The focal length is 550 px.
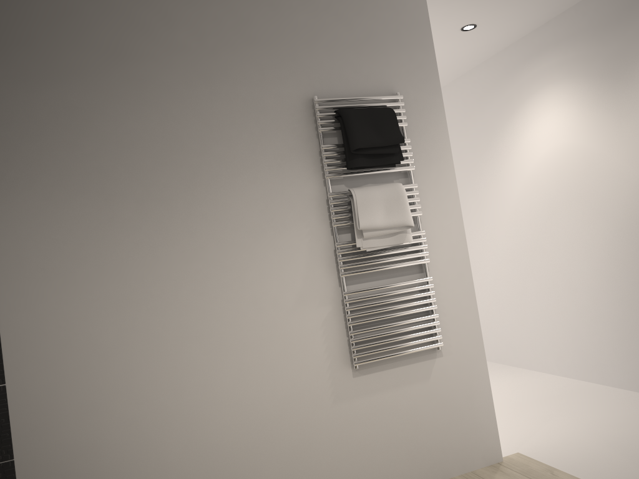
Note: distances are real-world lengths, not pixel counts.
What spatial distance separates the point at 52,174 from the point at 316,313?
49.5 inches

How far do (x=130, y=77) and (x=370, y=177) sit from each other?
46.6 inches

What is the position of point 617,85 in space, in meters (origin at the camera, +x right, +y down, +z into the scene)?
(1.83, -0.83, 3.39)

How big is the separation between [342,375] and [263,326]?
0.44m

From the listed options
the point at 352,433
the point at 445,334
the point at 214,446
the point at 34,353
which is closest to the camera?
the point at 34,353

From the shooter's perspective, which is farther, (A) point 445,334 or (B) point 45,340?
(A) point 445,334

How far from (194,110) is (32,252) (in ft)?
2.90

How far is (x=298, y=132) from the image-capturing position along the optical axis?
8.53 feet

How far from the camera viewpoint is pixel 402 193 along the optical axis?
264cm

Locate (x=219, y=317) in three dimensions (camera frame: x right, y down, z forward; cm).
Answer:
(-43, 41, 239)

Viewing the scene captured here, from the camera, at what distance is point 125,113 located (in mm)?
2348

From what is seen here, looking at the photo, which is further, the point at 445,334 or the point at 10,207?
the point at 445,334

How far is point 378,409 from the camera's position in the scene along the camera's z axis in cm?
258

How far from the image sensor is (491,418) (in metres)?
2.77

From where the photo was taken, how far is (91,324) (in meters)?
2.22

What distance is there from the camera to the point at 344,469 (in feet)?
8.18

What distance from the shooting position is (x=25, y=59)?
224 centimetres

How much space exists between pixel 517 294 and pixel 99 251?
3390 mm

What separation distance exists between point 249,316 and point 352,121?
100 cm

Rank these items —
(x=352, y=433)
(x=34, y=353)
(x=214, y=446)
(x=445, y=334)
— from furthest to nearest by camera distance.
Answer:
(x=445, y=334) > (x=352, y=433) > (x=214, y=446) > (x=34, y=353)

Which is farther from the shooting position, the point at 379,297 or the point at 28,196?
the point at 379,297

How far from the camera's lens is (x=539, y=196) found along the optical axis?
4.13 metres

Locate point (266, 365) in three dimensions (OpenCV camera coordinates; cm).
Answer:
(-23, 63, 243)
